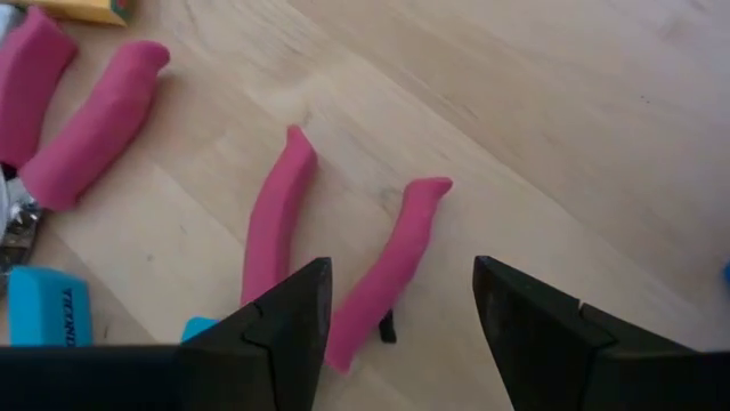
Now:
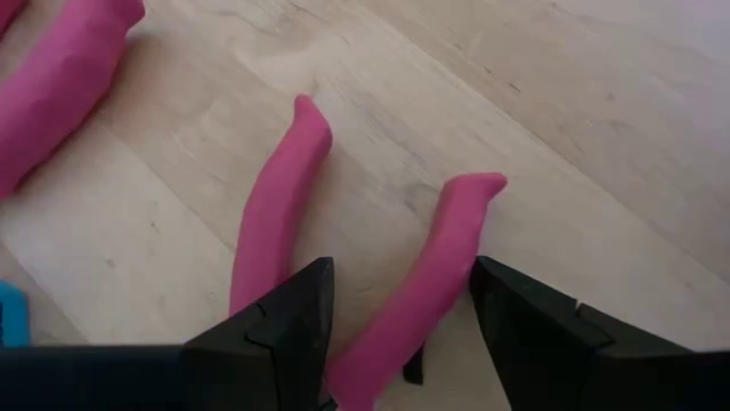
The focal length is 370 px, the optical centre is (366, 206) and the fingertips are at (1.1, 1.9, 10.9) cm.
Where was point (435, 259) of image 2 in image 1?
[398, 245]
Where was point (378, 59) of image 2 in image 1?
[358, 91]
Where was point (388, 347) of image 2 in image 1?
[362, 318]
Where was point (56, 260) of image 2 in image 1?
[107, 257]
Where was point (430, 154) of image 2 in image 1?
[398, 165]
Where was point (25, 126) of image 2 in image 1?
[87, 154]
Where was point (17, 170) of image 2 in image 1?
[74, 189]
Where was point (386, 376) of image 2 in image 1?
[362, 337]
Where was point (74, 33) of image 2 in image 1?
[120, 81]
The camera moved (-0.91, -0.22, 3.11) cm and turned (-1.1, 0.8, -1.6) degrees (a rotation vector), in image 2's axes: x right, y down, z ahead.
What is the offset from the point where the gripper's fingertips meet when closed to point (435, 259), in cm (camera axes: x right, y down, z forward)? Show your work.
In image 1: (398, 245)
Lens distortion: small
Corrected for the turn = (398, 245) rotated by (1.1, -0.8, 1.6) degrees = (392, 239)
Disparity in x = 392 - 435 = -43 px
Pixels from centre = 392 - 366 = 26 px
Depth = (focal length · move right - pixels from centre · move ahead) / disparity = (370 · (-0.91) - 26 · 3.11) / (-43) = (-336.7 - 80.86) / (-43) = -417.56 / (-43) = 9.7 cm
Right of the camera = (x - centre x) · depth / focal length = (435 - 366) · 9.7 / 370 = 1.8 cm
Down from the camera = (y - centre y) · depth / focal length = (259 - 206) · 9.7 / 370 = 1.4 cm
From the fingertips = (right, down, depth) - fingertips = (1.8, 1.4, 9.7) - (1.1, 1.9, 10.9) = (0.7, -0.5, -1.2) cm
Between the fingers? yes
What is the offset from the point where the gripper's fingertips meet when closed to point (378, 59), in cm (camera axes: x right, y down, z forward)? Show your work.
In image 1: (358, 91)
Lens distortion: small
Corrected for the turn = (358, 91) rotated by (1.1, -0.8, 1.6) degrees = (356, 83)
Disparity in y = 83 - 59 = 24 px
Pixels from centre = 83 - 206 = -123 px
Depth = (focal length · move down - pixels from centre · move ahead) / disparity = (370 · (-0.22) - (-123) · 3.11) / 24 = (-81.4 - (-382.53)) / 24 = 301.13 / 24 = 12.5 cm
Right of the camera = (x - centre x) · depth / focal length = (378 - 366) · 12.5 / 370 = 0.4 cm
Down from the camera = (y - centre y) · depth / focal length = (59 - 206) · 12.5 / 370 = -5.0 cm
From the fingertips = (right, down, depth) - fingertips = (0.4, -5.0, 12.5) - (1.1, 1.9, 10.9) = (-0.7, -6.9, 1.6) cm
Between the fingers? no
